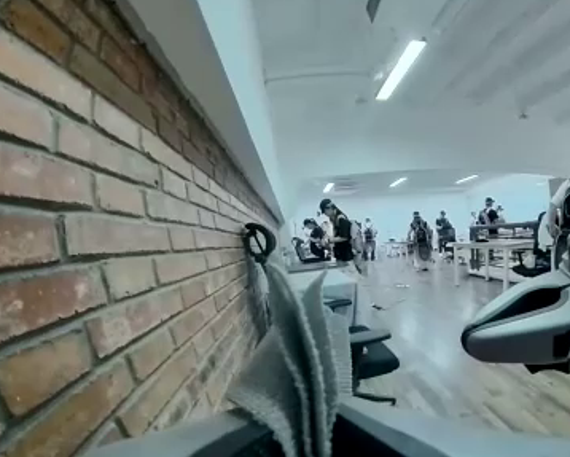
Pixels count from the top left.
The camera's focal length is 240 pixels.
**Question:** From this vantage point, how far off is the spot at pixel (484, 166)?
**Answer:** Maybe 356.5cm.

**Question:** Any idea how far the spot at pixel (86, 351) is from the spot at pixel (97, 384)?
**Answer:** Estimated: 4.0cm.

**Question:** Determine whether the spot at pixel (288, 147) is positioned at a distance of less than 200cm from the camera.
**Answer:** no

